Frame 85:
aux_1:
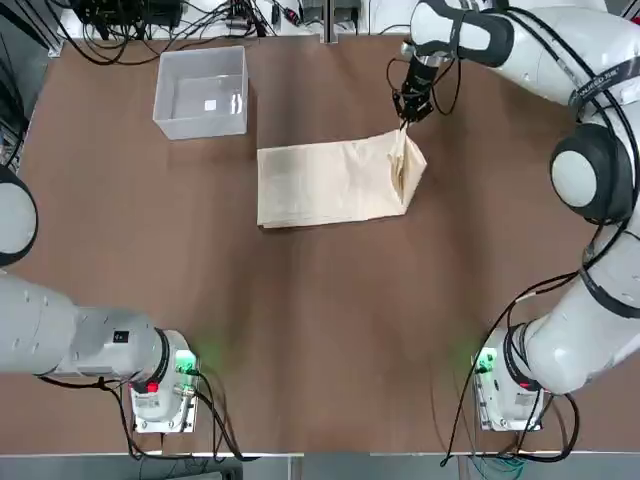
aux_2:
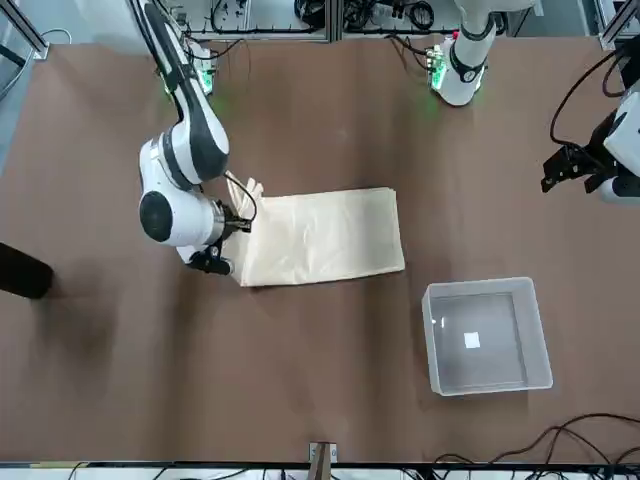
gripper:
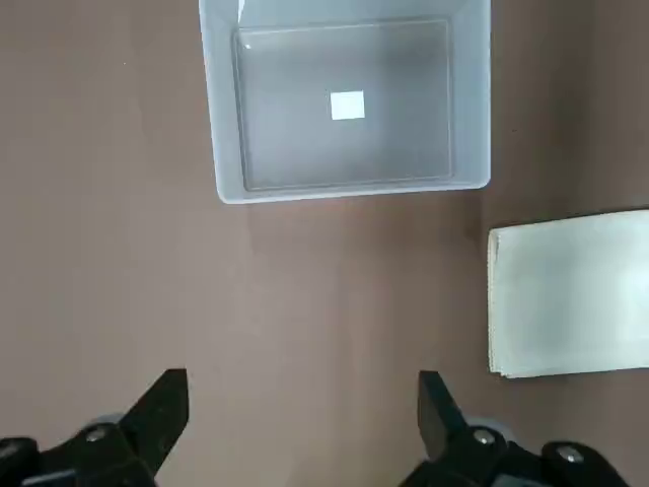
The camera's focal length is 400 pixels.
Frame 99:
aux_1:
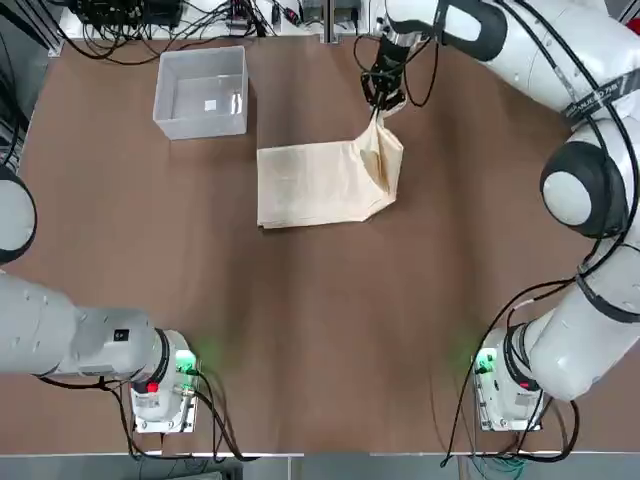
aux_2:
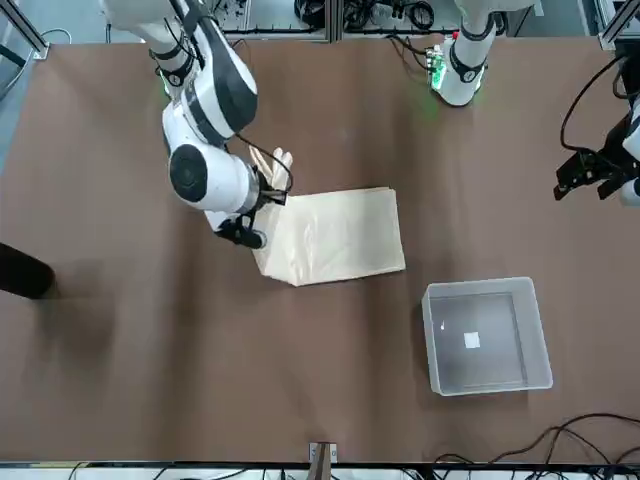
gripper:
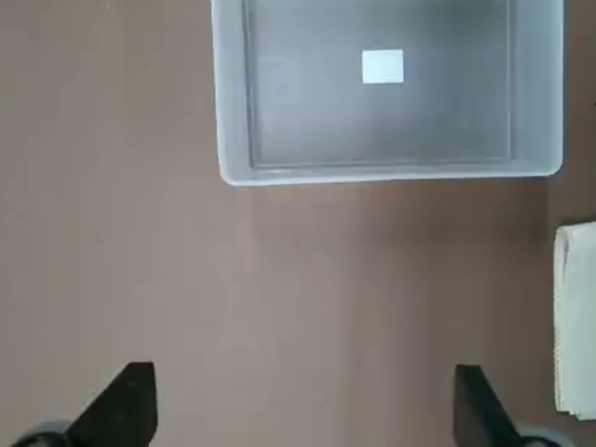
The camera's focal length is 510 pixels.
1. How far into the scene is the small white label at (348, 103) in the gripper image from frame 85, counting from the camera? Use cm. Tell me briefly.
54.2 cm or so.
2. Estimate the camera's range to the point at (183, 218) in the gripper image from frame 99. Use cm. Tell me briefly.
Roughly 59.2 cm from the viewpoint.
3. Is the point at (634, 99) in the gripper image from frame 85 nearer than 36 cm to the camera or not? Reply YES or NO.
NO
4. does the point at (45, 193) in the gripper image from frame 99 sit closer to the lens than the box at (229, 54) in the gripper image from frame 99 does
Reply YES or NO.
NO
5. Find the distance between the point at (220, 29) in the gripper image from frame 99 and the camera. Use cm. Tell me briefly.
The point at (220, 29) in the gripper image from frame 99 sits about 48.3 cm away.
